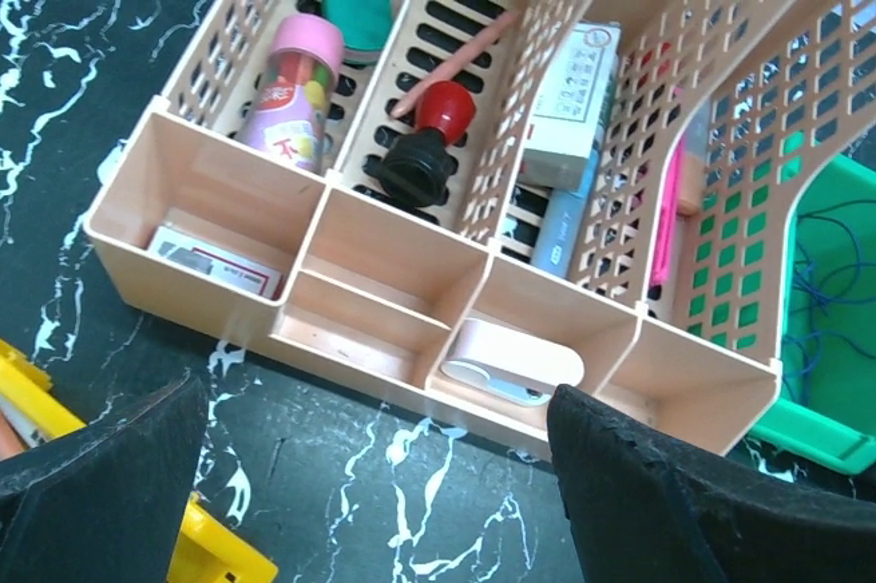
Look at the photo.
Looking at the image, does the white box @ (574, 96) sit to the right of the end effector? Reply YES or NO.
YES
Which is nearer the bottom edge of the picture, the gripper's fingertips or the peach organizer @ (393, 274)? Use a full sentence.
The gripper's fingertips are nearer the bottom of the picture than the peach organizer @ (393, 274).
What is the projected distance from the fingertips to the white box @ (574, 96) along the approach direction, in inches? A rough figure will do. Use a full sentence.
The white box @ (574, 96) lies ahead of the gripper tips, along the gripper axis, by 10 in.
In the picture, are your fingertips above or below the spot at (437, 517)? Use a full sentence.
The fingertips appear above the spot at (437, 517) in the picture.
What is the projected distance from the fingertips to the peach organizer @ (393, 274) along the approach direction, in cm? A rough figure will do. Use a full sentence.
Ignoring sideways offset, the peach organizer @ (393, 274) is ahead of the fingertips along the gripper's pointing direction by 14 cm.
